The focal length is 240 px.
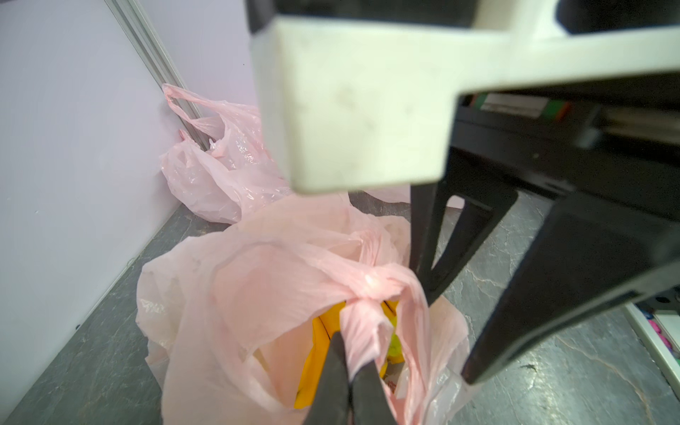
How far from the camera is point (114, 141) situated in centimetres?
44.7

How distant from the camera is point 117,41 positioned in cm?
46.0

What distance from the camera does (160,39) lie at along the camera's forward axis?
0.506 meters

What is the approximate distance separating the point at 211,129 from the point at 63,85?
0.744 ft

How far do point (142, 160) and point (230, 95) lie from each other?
0.758ft

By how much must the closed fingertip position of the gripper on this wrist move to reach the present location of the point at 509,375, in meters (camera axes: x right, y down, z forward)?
(0.161, 0.101, 0.136)

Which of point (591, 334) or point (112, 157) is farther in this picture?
point (112, 157)

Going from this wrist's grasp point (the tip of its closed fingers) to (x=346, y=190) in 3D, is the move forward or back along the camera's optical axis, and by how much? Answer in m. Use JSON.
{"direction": "back", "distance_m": 0.049}

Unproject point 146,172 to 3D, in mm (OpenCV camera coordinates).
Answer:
(-415, -73, 501)

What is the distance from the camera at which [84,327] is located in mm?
359

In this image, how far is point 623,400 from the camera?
20.8cm

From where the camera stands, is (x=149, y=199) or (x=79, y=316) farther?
(x=149, y=199)

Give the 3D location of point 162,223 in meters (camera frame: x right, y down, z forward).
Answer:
(-0.384, 0.027, 0.505)

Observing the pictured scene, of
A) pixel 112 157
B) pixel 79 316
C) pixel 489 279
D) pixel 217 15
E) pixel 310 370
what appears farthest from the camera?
pixel 217 15

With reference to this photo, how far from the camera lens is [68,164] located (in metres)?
0.383

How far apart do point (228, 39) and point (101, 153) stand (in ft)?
1.040

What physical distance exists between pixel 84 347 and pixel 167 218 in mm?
240

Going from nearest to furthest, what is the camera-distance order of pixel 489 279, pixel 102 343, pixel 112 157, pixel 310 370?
pixel 310 370 < pixel 489 279 < pixel 102 343 < pixel 112 157

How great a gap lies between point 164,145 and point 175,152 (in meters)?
0.151

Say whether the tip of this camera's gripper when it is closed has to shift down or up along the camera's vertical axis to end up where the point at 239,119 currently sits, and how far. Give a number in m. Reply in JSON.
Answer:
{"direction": "up", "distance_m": 0.238}

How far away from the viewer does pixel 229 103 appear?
554mm

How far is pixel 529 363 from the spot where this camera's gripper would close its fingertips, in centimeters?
24.9

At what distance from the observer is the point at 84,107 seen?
407 mm

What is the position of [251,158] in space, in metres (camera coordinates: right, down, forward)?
(-0.202, -0.106, 0.529)

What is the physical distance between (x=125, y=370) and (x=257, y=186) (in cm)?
28.6

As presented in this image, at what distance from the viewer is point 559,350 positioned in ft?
0.783

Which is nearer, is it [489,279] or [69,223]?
[489,279]
